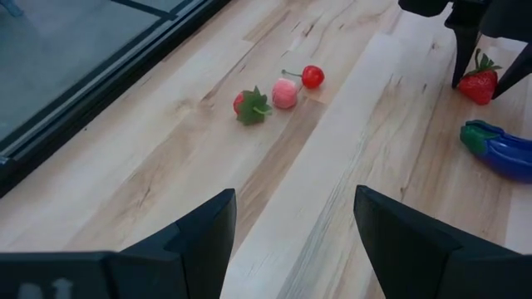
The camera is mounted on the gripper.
If only the gripper can be moved, which way, left or right, should it go in the camera image to line up with the elongated purple eggplant? Return JSON.
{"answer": "right"}
If the items were listed from top to bottom as they appear in the image, would the elongated purple eggplant come after the strawberry at pixel [477, 84]? Return JSON.
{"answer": "yes"}
